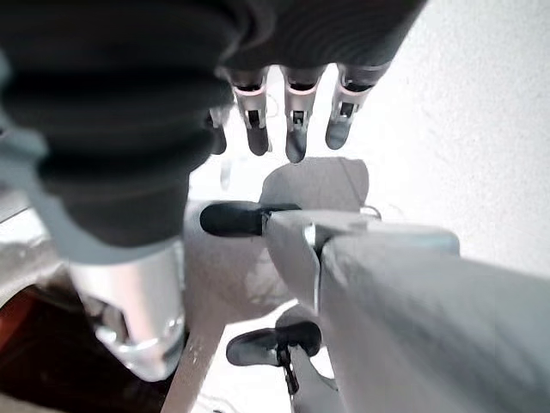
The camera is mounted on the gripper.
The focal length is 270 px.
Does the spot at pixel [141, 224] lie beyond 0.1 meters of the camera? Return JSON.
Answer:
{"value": false}
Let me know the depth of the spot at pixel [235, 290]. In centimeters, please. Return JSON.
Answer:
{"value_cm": 56.8}
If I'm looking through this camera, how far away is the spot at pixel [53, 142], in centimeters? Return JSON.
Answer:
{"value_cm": 5.2}
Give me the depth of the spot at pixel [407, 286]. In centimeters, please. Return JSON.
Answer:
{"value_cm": 7.3}
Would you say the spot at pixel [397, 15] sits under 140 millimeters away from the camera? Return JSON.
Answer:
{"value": true}
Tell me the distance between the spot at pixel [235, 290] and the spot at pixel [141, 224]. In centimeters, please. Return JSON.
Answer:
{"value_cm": 52.0}
